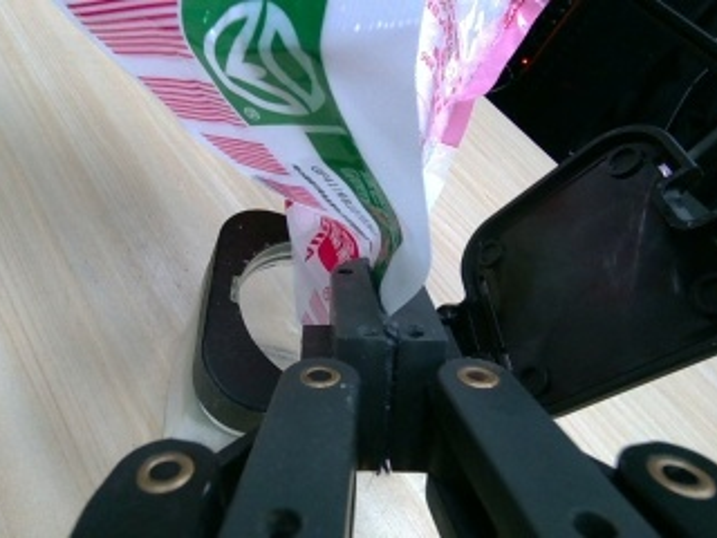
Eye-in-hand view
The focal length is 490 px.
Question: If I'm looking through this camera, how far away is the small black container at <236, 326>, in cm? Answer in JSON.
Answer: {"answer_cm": 13.2}

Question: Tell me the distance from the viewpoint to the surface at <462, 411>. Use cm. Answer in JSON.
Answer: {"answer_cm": 6.6}

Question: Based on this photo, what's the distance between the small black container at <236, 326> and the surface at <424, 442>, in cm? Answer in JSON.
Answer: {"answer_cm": 6.7}

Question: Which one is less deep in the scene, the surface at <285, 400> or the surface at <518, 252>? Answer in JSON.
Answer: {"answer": "surface at <285, 400>"}

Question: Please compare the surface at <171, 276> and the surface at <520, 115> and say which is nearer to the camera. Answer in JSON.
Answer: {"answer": "surface at <171, 276>"}

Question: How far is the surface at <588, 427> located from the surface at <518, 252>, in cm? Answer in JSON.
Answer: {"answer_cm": 18.6}

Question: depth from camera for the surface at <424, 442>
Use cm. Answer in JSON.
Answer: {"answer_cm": 8.3}

